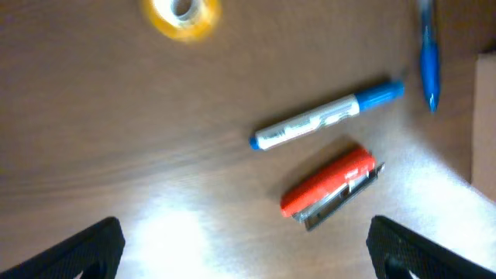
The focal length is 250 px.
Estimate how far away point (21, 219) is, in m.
0.31
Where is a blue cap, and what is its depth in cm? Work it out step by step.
Position in the image: (381, 95)
Opposite edges: (358, 103), (404, 87)
Apparent span = √((404 − 358)² + (103 − 87)²) = 49 px
Actual span ≈ 4.1 cm
Depth = focal length × actual span / apparent span = 250 × 4.1 / 49 = 20.9 cm
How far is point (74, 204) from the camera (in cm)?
29.4
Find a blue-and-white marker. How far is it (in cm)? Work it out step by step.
Position in the image: (343, 108)
Opposite edges: (250, 144), (403, 85)
Apparent span = √((403 − 250)² + (144 − 85)²) = 164 px
Actual span ≈ 14.2 cm
Depth = focal length × actual span / apparent span = 250 × 14.2 / 164 = 21.6 cm
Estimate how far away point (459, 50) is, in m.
0.21
